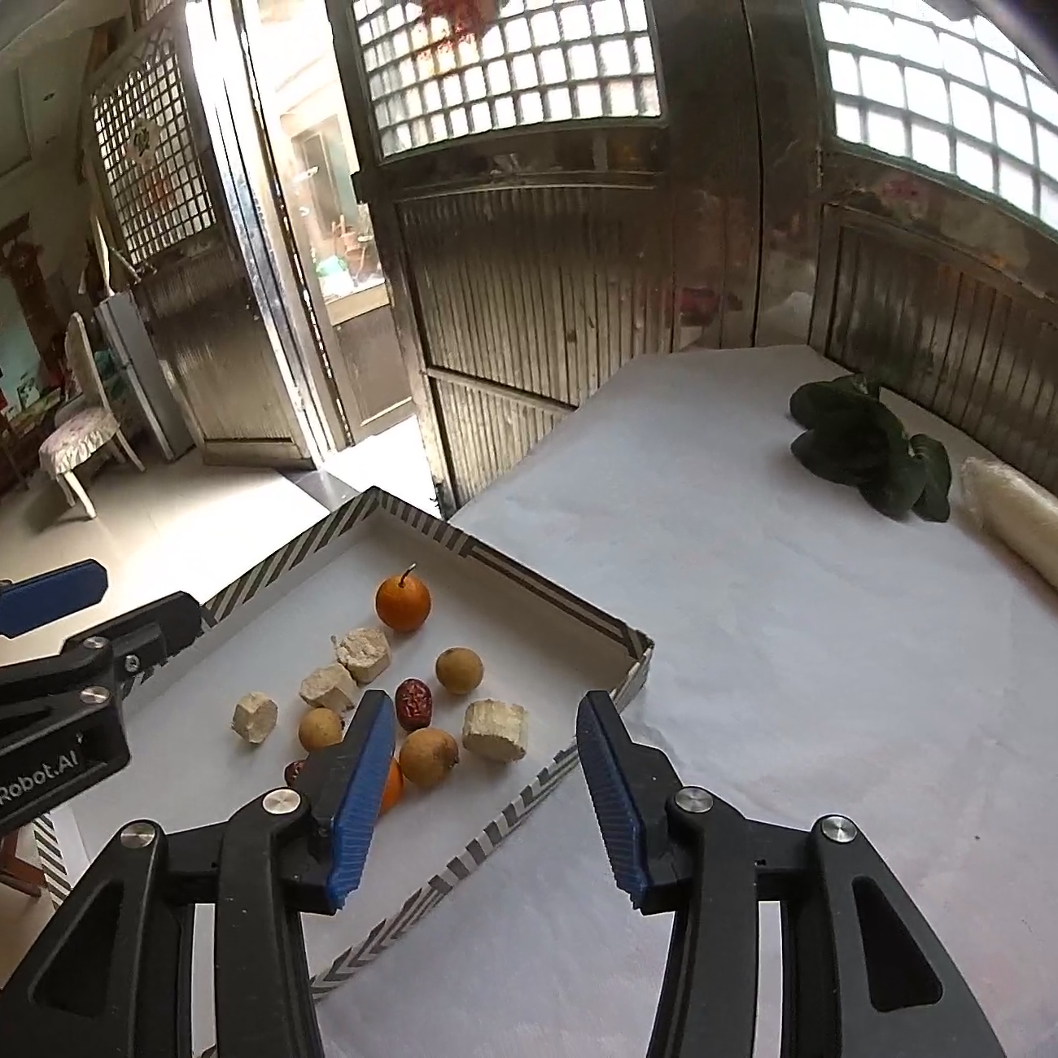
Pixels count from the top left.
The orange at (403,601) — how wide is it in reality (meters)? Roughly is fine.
0.03
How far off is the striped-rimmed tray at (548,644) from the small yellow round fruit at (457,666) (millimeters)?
53
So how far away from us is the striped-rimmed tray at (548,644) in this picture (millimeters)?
270
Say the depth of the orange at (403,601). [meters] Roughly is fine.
0.28
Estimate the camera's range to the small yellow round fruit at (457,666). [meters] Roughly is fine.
0.25
